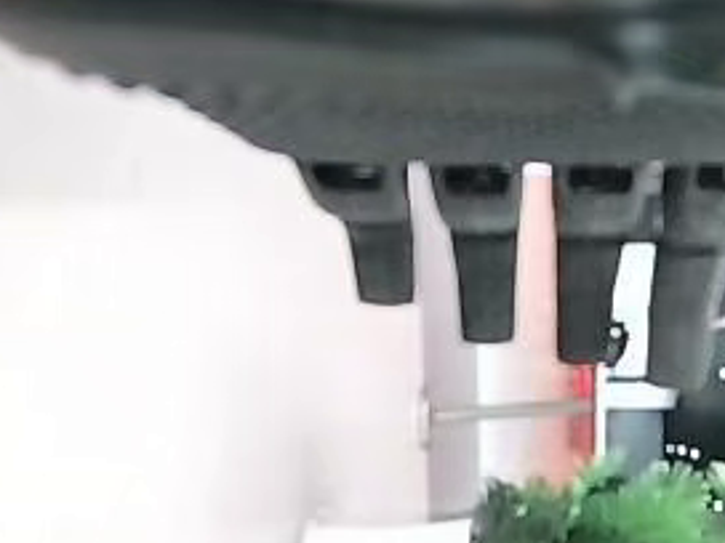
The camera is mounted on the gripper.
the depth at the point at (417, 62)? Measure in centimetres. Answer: It's about 6.6 centimetres away.
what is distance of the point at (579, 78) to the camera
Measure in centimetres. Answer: 6.4 centimetres, roughly.
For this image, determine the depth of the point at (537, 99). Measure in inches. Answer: Looks like 2.7 inches.
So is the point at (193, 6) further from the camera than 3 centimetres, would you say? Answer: Yes
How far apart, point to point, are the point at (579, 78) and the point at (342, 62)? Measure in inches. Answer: About 0.7 inches, straight-line.
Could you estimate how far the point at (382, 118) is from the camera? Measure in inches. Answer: Approximately 3.0 inches.
